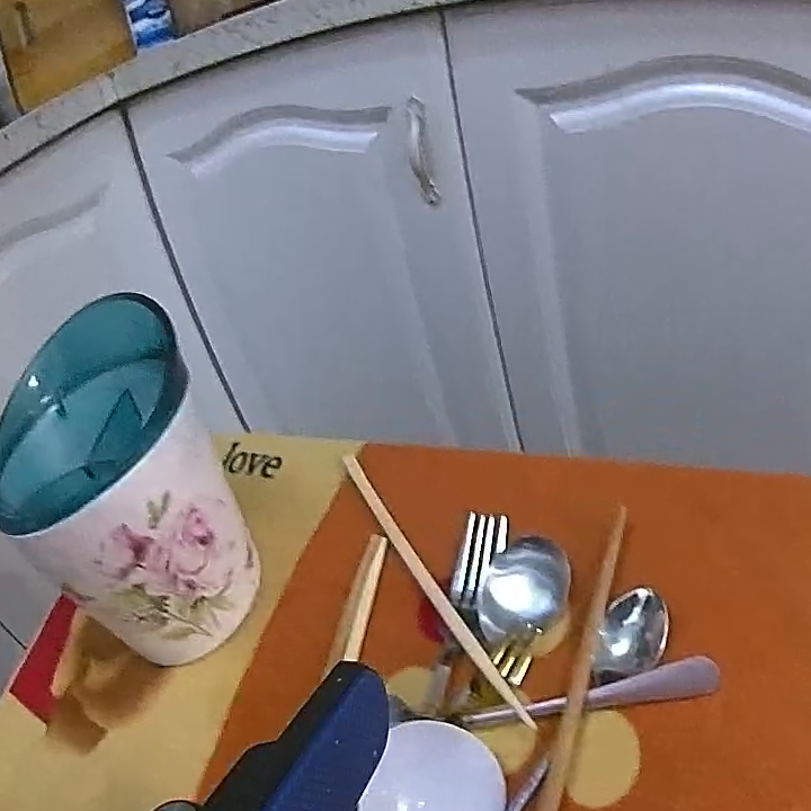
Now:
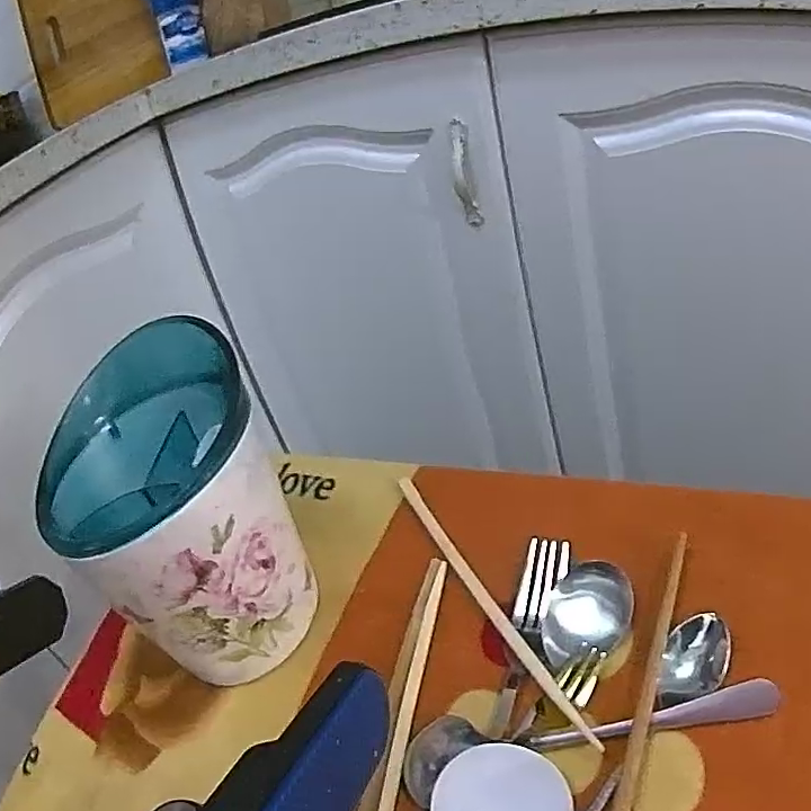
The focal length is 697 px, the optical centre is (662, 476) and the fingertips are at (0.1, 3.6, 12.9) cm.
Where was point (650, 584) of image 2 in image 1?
[588, 559]
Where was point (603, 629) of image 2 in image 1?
[539, 605]
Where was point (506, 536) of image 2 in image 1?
[445, 512]
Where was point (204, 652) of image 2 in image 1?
[145, 630]
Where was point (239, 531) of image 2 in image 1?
[175, 506]
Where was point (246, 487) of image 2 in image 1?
[182, 461]
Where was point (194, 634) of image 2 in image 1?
[134, 612]
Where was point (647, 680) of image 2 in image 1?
[582, 658]
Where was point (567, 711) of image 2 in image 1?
[500, 688]
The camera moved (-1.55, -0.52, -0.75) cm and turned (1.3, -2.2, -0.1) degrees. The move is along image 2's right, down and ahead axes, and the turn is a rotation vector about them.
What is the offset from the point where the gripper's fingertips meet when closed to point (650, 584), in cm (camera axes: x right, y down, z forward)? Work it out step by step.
Same point in image 1: (588, 559)
Lens distortion: small
With the camera's turn undone = (588, 559) rotated by (-1.3, 2.2, 0.1) degrees = (615, 575)
Parallax in x = 615 − 650 = -35 px
Pixels from centre = 615 − 662 = -47 px
Depth = (focal length × move right − pixels from centre × move ahead) / parallax = (697 × (-1.55) − (-47) × (-0.75)) / (-35) = (-1080.35 − 35.25) / (-35) = -1115.6 / (-35) = 31.9 cm
Right of the camera = (x − centre x) × depth / focal length = (650 − 662) × 31.9 / 697 = -0.5 cm
Down from the camera = (y − centre y) × depth / focal length = (584 − 476) × 31.9 / 697 = 4.9 cm
From the fingertips = (right, down, depth) − fingertips = (-0.5, 4.9, 31.9) − (0.1, 3.6, 12.9) = (-0.6, 1.3, 19.0) cm
If I closed now, would that point be between the fingertips? no
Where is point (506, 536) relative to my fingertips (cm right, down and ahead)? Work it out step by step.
Same point in image 1: (445, 512)
Lens distortion: too large to triangulate
Estimated depth ≈ 35.2 cm
Right of the camera ≈ -8.1 cm
Down from the camera ≈ 3.1 cm
From the fingertips = (right, down, depth) − fingertips = (-8.1, 3.1, 35.2) − (0.1, 3.6, 12.9) = (-8.2, -0.5, 22.3) cm
If I closed now, would that point be between the fingertips? no
